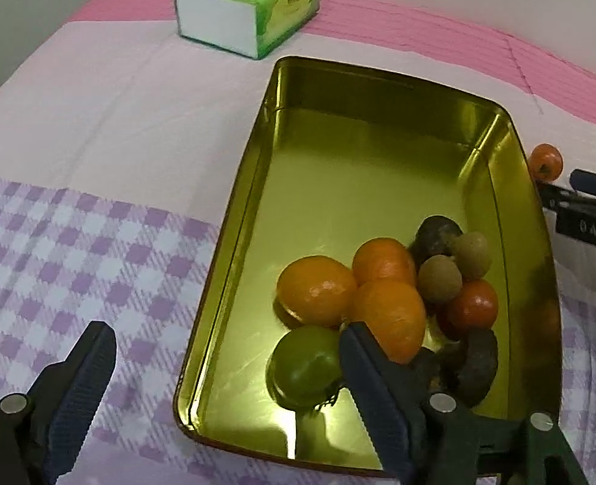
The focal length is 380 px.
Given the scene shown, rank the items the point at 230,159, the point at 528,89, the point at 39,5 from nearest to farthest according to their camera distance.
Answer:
the point at 230,159 < the point at 528,89 < the point at 39,5

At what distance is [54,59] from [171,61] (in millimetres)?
141

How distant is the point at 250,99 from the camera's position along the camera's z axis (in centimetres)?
28.2

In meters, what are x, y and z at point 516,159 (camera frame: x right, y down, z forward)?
(0.151, -0.053, 0.221)

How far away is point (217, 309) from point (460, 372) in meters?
0.12

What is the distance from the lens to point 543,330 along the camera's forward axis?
0.17 metres

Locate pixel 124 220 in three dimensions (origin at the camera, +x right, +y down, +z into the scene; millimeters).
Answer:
(-106, -13, 214)

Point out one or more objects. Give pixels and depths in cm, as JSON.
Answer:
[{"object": "tin", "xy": [223, 241], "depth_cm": 16.5}, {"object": "green tissue box", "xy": [250, 1], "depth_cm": 26.5}]

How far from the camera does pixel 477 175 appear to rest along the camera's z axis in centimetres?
26.3

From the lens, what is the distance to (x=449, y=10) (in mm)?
413

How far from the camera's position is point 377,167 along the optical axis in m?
0.26

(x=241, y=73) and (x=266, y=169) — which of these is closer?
(x=266, y=169)

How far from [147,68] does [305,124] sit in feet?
0.52

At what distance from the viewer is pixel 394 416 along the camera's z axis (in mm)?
77

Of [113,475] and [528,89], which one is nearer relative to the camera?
[113,475]

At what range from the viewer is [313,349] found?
0.16 metres

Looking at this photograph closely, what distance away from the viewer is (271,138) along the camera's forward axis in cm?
25.2

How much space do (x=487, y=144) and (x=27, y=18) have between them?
0.75 m
